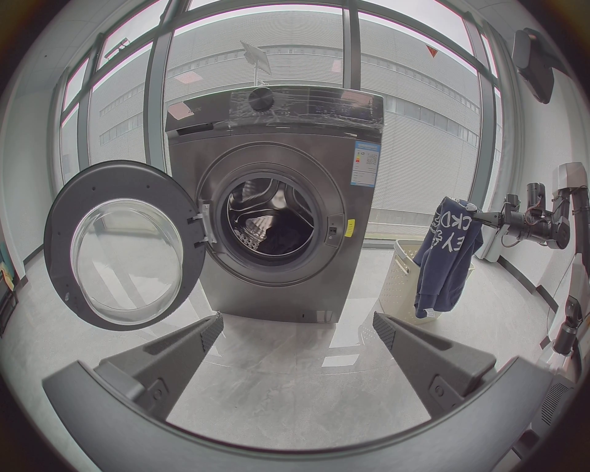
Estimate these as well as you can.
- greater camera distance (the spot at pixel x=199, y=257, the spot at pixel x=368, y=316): The spot at pixel x=368, y=316.
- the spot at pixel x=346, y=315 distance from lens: 27.7 inches.
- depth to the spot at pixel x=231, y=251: 19.8 inches.
